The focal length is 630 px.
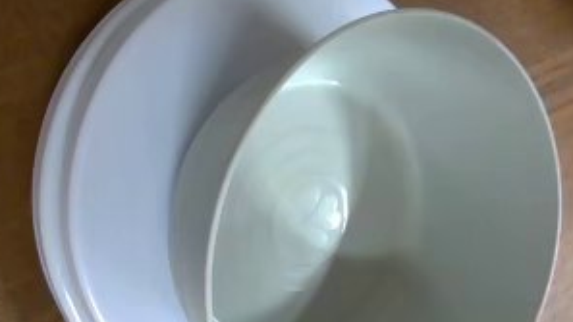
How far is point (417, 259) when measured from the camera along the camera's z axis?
21.9 cm

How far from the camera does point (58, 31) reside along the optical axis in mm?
188

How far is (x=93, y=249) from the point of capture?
0.540ft

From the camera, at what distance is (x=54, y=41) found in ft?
0.616

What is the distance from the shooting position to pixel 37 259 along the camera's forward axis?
7.51 inches

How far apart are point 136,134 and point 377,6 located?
92 mm

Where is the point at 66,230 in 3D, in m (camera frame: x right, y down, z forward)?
(-0.059, 0.019, 0.162)

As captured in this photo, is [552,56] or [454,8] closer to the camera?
[454,8]

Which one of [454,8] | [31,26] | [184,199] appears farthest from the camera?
[454,8]

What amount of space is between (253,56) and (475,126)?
71 millimetres

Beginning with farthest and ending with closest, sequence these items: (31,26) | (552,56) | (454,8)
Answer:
(552,56), (454,8), (31,26)

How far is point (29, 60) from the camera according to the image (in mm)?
184

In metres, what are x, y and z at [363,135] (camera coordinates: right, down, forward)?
(0.024, -0.008, 0.206)

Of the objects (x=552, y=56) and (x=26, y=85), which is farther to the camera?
(x=552, y=56)

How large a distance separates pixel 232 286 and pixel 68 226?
5.2 centimetres

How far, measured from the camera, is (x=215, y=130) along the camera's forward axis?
0.517ft

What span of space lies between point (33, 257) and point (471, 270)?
0.460ft

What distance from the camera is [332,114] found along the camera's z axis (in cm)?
19.8

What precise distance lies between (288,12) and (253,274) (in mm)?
79

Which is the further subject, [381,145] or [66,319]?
[381,145]

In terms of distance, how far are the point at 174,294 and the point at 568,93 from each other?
25.0 cm

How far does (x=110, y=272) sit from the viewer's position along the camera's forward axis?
0.551 feet

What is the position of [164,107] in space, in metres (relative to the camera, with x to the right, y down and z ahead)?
(-0.034, -0.015, 0.171)
